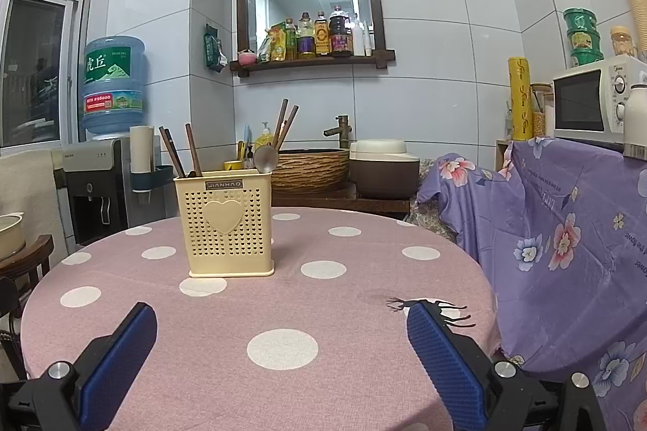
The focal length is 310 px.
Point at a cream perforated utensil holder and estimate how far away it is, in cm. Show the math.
Pixel: (230, 230)
Opposite edges: (182, 225), (271, 222)
Span in pixels = √((271 − 182)² + (225 − 222)²) = 89 px
Actual span ≈ 13.1 cm
Depth = focal length × actual span / span in pixels = 310 × 13.1 / 89 = 45.6 cm
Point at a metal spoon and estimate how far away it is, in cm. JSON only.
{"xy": [266, 158], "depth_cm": 43.9}
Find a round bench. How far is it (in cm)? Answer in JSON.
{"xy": [332, 399], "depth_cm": 22.3}
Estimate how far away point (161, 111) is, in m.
1.172
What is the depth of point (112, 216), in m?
1.026
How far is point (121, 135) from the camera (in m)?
1.042
